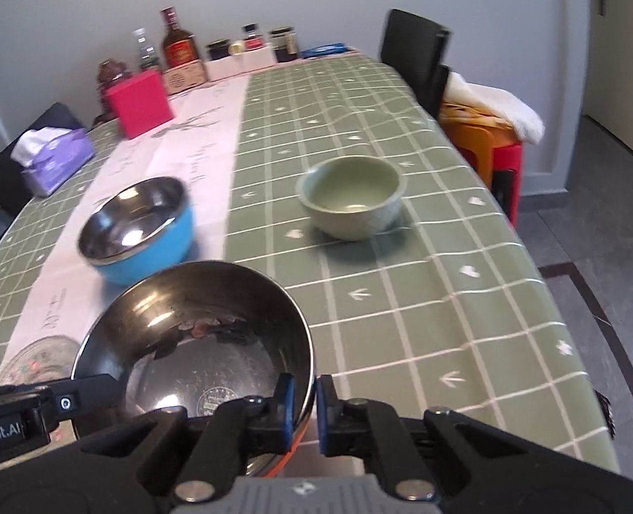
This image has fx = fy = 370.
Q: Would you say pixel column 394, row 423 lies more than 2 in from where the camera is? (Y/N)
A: Y
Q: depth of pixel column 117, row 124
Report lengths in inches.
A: ~33.0 in
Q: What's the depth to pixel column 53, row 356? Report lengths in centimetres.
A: ~28.3 cm
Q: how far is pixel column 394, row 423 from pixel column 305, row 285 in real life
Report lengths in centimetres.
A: ~24.8 cm
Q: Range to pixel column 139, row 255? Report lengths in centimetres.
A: ~30.2 cm
